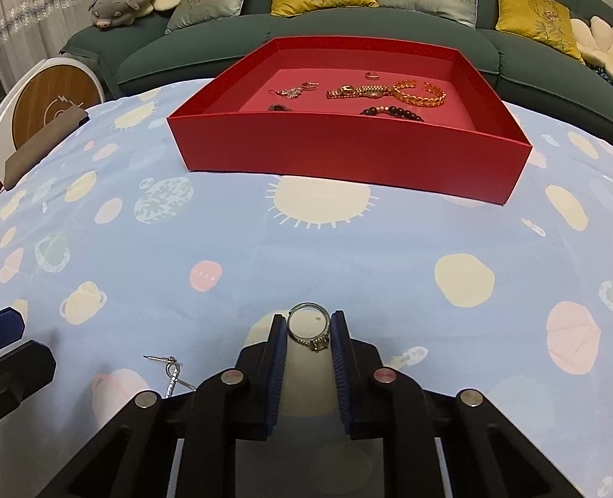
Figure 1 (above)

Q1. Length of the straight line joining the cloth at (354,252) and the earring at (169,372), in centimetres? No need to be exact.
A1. 11 centimetres.

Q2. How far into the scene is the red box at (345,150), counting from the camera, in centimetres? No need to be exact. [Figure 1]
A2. 16 centimetres.

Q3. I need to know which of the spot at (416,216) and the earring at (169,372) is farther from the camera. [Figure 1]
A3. The spot at (416,216).

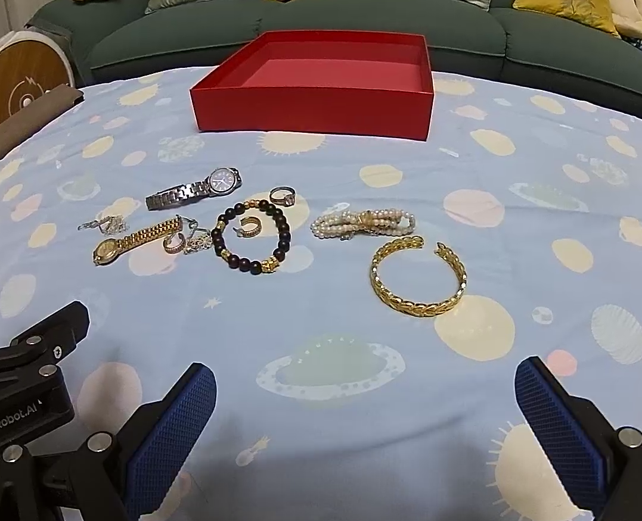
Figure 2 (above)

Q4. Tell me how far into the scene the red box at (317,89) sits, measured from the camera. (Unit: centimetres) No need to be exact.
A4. 30 centimetres.

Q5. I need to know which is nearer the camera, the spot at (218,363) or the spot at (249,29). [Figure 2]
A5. The spot at (218,363).

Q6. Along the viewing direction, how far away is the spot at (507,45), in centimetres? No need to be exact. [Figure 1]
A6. 56 centimetres.

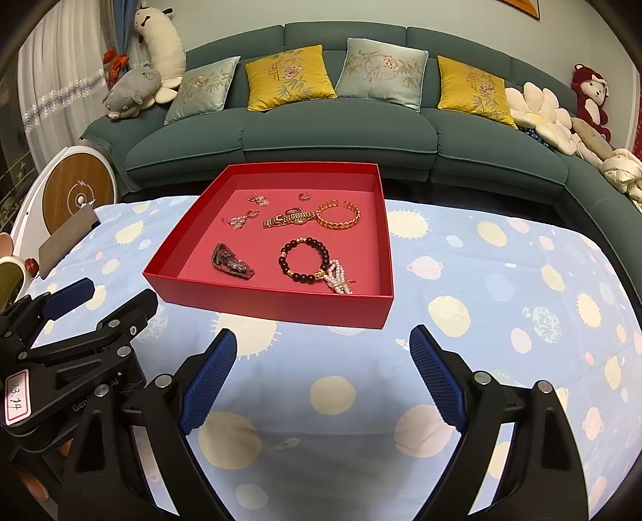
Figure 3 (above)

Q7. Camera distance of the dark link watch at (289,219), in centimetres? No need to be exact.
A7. 32 centimetres.

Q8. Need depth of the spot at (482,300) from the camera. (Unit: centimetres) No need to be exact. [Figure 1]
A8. 12 centimetres.

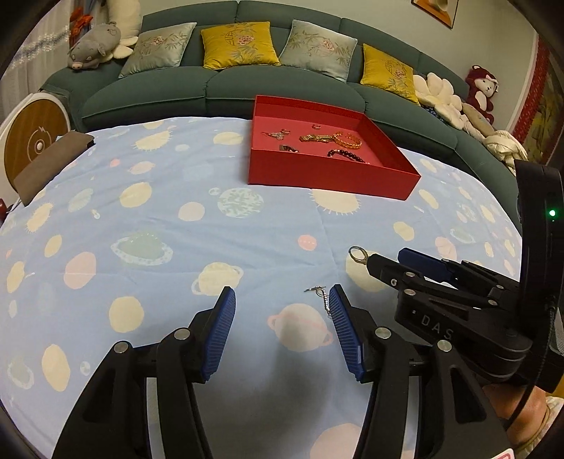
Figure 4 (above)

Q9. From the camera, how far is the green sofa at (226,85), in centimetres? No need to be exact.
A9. 72 centimetres.

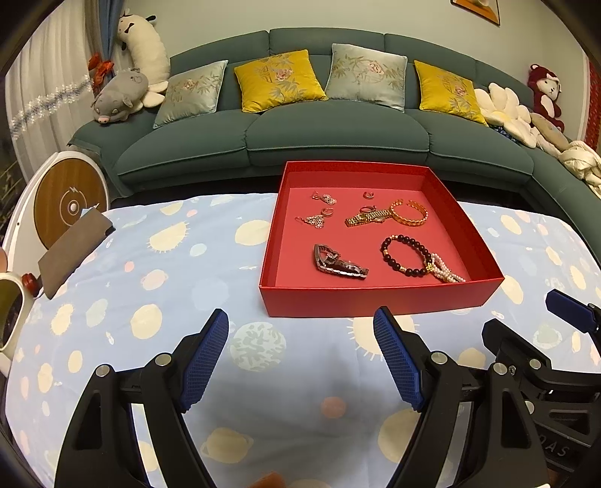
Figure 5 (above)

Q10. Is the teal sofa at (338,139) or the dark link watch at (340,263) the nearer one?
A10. The dark link watch.

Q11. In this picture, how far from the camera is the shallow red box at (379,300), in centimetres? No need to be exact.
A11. 19 centimetres.

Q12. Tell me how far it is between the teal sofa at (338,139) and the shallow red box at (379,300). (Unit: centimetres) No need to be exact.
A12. 71 centimetres.

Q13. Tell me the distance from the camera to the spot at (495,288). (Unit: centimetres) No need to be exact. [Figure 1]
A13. 13 centimetres.

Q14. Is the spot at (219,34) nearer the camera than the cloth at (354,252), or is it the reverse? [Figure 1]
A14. The cloth at (354,252).

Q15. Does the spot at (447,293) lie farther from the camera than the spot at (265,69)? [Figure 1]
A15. No.

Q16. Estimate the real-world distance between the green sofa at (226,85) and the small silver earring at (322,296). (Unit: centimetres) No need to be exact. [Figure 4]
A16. 90 centimetres.

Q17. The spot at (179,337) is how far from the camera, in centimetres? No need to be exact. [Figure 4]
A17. 7 centimetres.

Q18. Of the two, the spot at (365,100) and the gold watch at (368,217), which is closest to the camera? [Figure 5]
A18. The gold watch at (368,217).

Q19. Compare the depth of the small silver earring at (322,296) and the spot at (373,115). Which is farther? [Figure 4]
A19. The spot at (373,115).

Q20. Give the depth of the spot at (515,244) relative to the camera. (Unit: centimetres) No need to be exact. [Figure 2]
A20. 23 centimetres.

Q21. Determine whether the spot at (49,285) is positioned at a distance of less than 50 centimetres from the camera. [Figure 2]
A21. Yes.

